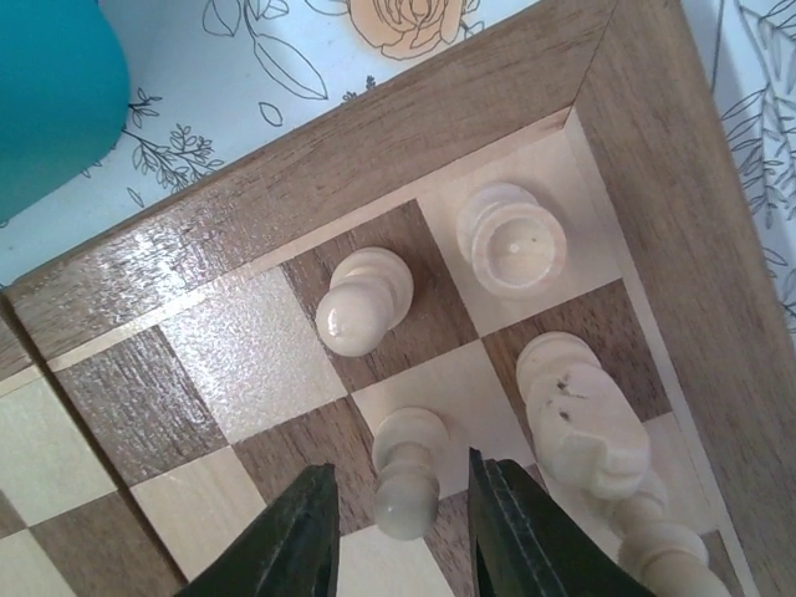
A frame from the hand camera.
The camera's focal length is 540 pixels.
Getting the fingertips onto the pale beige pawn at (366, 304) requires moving one centimetre to the left, four centimetres up and zero centimetres forward.
